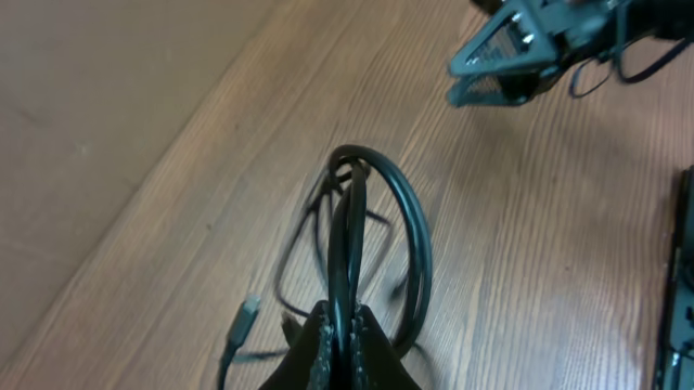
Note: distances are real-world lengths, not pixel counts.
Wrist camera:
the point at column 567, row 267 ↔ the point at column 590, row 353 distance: 103 mm
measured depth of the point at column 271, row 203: 541 mm
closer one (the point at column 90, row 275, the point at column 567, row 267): The point at column 567, row 267
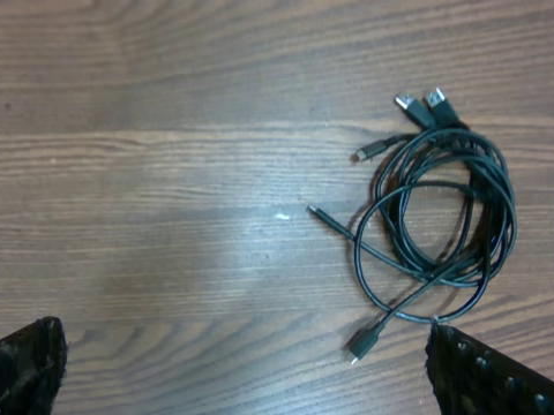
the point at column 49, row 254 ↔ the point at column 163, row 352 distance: 123 mm
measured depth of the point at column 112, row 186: 306 mm
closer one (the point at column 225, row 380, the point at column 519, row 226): The point at column 225, row 380
